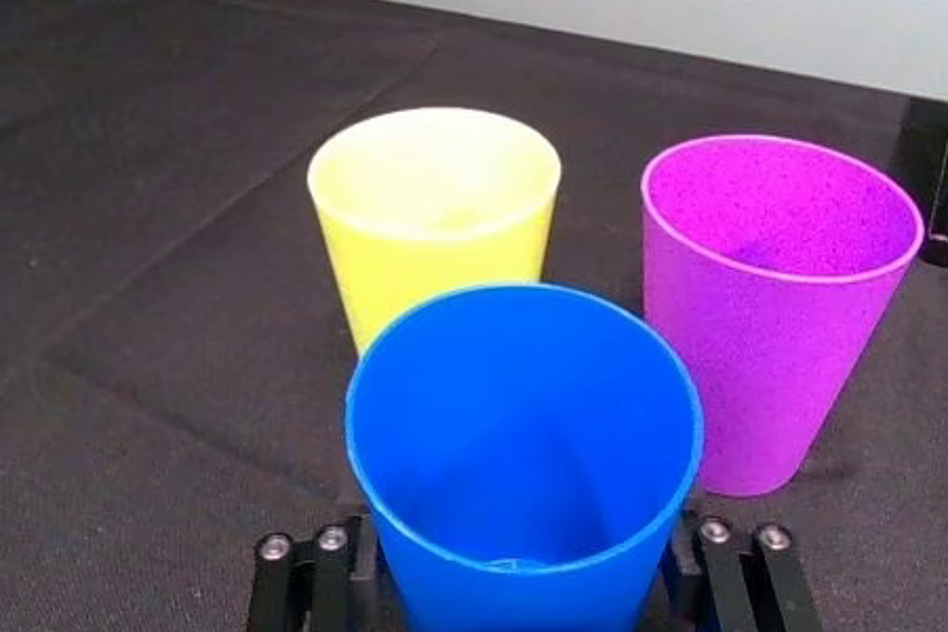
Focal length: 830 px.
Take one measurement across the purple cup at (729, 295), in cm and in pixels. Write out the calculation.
True span ≈ 5.4 cm
Edges: (643, 248), (854, 364)
Apparent span = √((854 - 643)² + (364 - 248)²) = 241 px
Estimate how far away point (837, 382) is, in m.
0.196
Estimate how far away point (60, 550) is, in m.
0.212
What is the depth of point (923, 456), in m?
0.233
